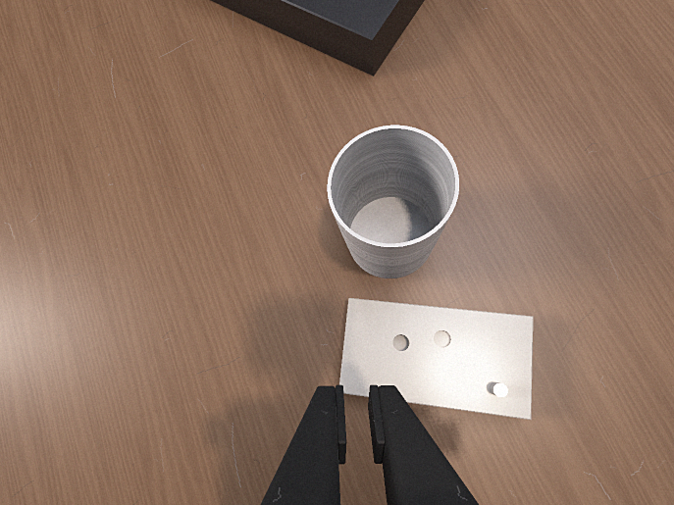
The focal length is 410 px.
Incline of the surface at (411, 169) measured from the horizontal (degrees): 89
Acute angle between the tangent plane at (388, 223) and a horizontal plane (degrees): 0
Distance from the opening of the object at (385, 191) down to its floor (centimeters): 7.4
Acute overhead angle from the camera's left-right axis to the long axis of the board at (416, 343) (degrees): 6
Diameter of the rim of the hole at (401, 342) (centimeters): 0.8
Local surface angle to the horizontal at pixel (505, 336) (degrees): 0
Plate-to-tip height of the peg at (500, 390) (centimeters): 0.8
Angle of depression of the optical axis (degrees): 75
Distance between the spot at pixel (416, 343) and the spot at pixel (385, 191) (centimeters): 8.6
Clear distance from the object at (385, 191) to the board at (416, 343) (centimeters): 1.5
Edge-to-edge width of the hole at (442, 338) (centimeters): 0.9
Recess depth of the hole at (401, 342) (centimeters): 0.7
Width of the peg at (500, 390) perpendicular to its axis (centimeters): 0.6
